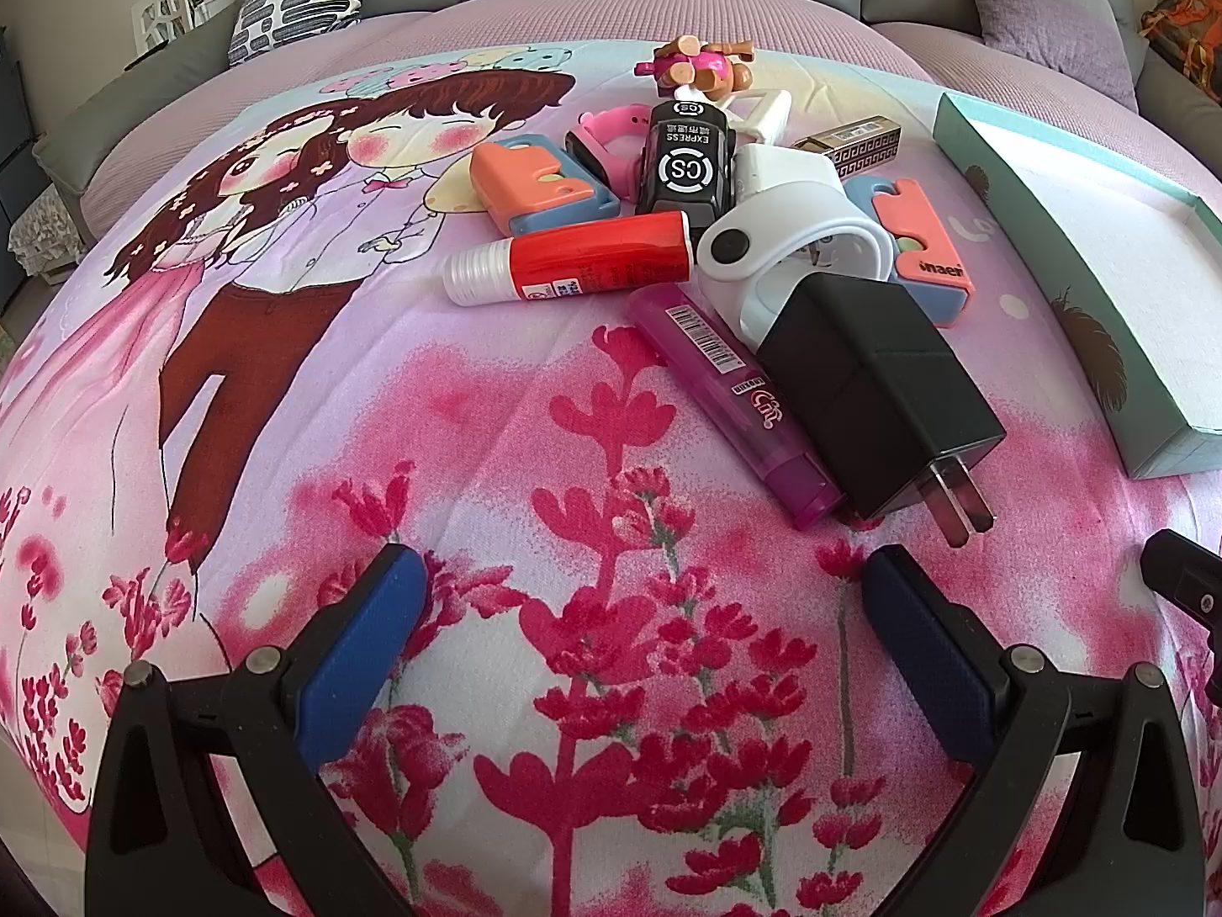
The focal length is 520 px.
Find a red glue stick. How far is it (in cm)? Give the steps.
Pixel: (612, 254)
Opposite edges: (563, 227), (571, 295)
Span in the image = √((571 - 563)² + (295 - 227)²) = 68 px
Physical span ≈ 2.0 cm
Distance = focal length · physical span / span in the image = 520 · 2.0 / 68 = 15.3 cm
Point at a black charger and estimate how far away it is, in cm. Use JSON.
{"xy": [897, 421], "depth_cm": 9.4}
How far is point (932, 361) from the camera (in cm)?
10.5
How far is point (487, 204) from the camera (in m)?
0.181
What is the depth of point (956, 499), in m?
0.090
